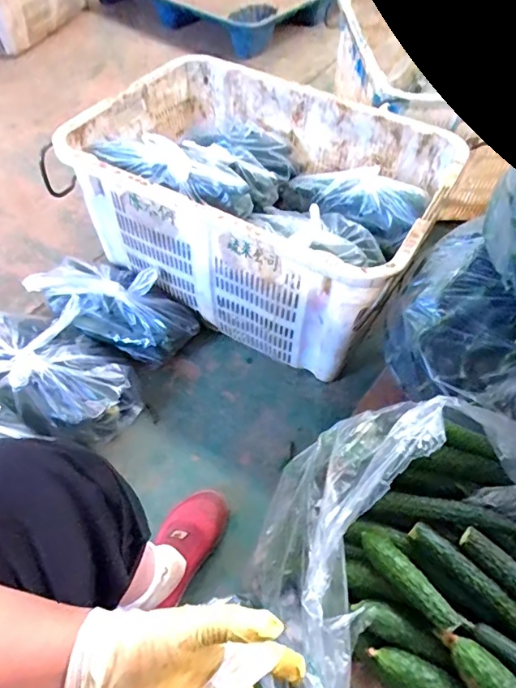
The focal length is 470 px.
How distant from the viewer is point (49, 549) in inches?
15.06

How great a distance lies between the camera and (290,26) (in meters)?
2.35

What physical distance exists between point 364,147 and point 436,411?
2.370 ft

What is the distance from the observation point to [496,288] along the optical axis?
65.6cm

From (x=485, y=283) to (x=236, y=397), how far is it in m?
0.51

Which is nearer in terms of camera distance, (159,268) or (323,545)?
(323,545)

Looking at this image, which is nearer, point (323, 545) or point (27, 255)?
point (323, 545)

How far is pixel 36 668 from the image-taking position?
29.1cm

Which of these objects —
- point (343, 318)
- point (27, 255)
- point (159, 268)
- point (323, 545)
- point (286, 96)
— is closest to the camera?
point (323, 545)

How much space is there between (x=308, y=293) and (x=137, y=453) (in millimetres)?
429

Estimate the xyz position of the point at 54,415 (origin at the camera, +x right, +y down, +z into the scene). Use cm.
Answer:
(-34.8, 12.3, 80.3)

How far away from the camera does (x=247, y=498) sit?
804 millimetres

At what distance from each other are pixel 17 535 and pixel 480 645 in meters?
0.49

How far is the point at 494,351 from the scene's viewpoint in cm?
65.8

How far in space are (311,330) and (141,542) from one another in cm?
47.5

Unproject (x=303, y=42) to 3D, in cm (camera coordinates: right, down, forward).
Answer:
(20.4, -134.4, 209.0)

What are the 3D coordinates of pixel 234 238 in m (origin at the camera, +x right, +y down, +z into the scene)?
(-0.038, -0.174, 0.775)

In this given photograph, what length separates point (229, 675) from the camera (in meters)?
0.34

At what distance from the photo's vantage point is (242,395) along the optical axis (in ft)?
3.16

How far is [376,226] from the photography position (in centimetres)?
97.7

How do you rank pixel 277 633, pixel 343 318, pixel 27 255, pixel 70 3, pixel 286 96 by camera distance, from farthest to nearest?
pixel 70 3 > pixel 27 255 > pixel 286 96 > pixel 343 318 > pixel 277 633

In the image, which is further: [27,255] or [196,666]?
[27,255]

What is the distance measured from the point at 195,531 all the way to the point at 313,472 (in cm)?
25.6
